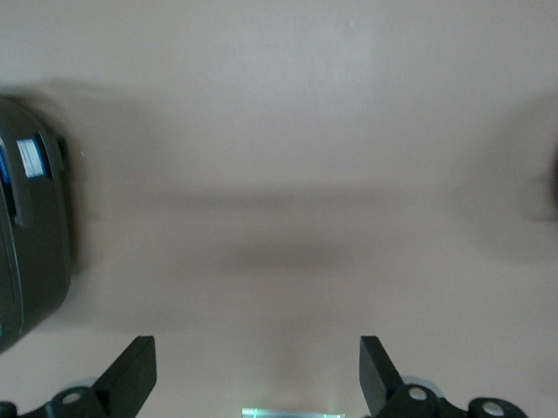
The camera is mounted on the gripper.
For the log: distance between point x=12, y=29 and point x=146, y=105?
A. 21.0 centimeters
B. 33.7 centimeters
A
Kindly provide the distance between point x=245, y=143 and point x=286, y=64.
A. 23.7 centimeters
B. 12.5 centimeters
B
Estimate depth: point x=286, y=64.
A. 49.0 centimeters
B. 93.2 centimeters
A
